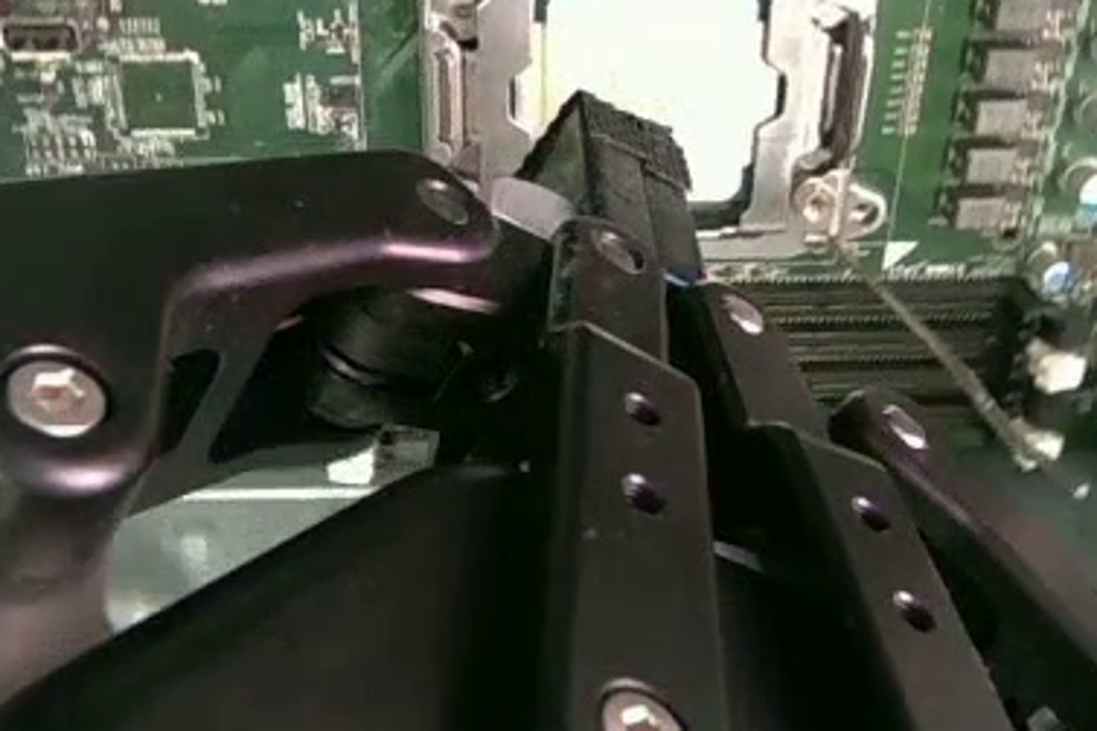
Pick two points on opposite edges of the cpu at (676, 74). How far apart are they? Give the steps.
Physical size: about 4.7 cm
Edge pixels: (546, 21), (769, 113)
Apparent size = sqrt((769 - 546)^2 + (113 - 21)^2) = 241 px
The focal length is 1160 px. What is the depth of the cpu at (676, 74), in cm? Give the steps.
Depth = focal length * physical size / apparent size = 1160 * 4.7 / 241 = 22.6 cm
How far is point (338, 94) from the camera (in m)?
0.222
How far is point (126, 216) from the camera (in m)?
0.090
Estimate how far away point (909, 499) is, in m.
0.114
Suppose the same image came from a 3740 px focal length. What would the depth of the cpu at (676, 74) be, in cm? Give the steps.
Depth = focal length * physical size / apparent size = 3740 * 4.7 / 241 = 72.9 cm
